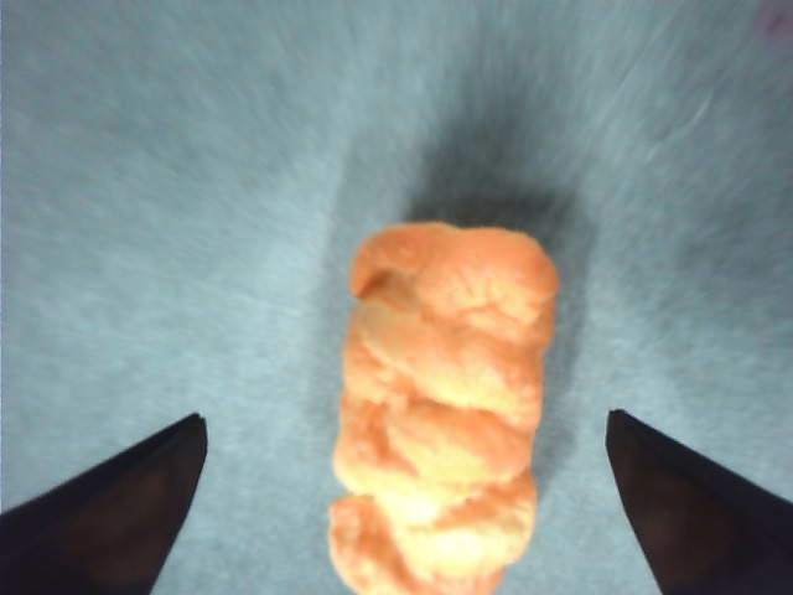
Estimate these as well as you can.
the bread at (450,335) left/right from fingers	1.0 cm right.
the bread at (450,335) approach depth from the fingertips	2.1 cm.
